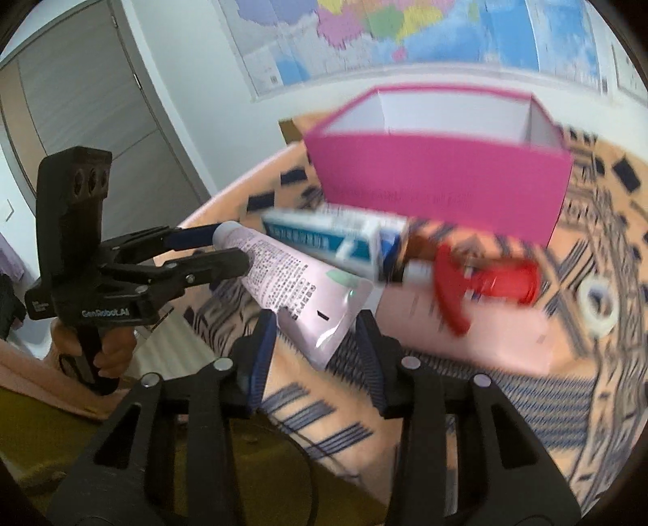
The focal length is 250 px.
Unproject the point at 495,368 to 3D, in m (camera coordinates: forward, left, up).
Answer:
(0.126, -0.126, -0.079)

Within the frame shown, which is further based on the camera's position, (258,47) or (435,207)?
(258,47)

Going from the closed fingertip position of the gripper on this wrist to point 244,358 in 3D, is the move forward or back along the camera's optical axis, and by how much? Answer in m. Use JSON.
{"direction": "back", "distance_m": 0.048}

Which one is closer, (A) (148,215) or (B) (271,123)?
(B) (271,123)

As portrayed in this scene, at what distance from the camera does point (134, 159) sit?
3.267ft

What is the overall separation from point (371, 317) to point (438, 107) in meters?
0.407

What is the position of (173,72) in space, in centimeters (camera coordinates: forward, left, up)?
(82.3, 68.1, 88.6)

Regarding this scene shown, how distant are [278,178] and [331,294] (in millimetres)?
385

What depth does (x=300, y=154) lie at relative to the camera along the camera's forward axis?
1.724 feet

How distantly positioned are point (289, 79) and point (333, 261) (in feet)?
1.952

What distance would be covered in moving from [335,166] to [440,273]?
17.9cm

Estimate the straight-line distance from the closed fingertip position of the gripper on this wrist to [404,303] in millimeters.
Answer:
71

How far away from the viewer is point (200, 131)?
3.494 feet

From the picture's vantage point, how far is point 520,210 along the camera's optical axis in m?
0.170

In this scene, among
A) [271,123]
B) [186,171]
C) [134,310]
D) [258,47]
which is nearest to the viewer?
[134,310]

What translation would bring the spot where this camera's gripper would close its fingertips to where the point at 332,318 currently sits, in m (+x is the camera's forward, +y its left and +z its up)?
(-0.011, -0.008, 0.005)

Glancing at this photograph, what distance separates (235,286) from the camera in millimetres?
275

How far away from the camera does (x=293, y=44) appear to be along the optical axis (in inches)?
17.97

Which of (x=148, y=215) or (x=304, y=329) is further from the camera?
(x=148, y=215)

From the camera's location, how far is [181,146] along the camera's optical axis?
118.3 cm

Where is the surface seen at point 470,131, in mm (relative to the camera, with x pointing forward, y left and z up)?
(330, -271, 212)

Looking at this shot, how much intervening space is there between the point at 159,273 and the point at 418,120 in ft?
1.506

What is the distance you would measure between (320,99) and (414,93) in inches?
11.16

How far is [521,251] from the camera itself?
183 mm

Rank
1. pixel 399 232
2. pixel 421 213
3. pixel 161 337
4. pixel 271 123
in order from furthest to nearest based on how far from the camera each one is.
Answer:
1. pixel 161 337
2. pixel 271 123
3. pixel 421 213
4. pixel 399 232

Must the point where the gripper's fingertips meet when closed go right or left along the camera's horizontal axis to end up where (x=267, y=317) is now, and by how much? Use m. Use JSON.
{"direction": "left", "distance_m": 0.022}

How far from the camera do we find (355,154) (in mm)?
250
